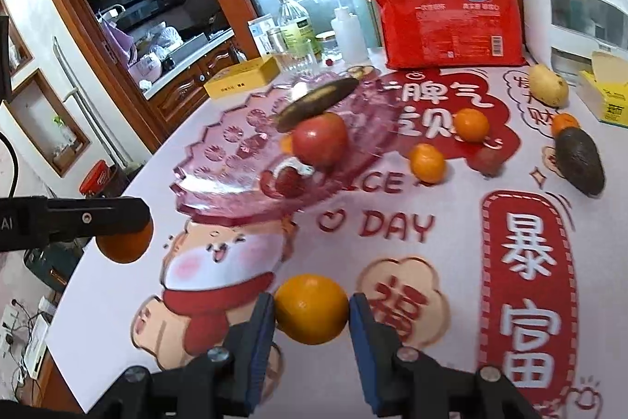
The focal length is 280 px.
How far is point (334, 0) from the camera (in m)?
0.53
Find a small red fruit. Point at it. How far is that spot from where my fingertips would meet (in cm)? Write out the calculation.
Where the fingertips would meet: pixel (313, 305), depth ≈ 12.9 cm
Small red fruit: pixel (322, 137), depth ≈ 28.5 cm
Ahead = object depth - fingertip depth = 28.5 - 12.9 = 15.6 cm
Right of the fingertips ≈ 1.0 cm
Down from the fingertips ≈ -13.0 cm
Distance = √(ahead² + right² + down²) = √(15.6² + 1.0² + (-13.0)²) = 20.3 cm
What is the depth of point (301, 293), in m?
0.11
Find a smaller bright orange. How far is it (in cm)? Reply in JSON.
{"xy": [470, 122], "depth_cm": 27.1}
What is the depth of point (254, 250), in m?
0.29
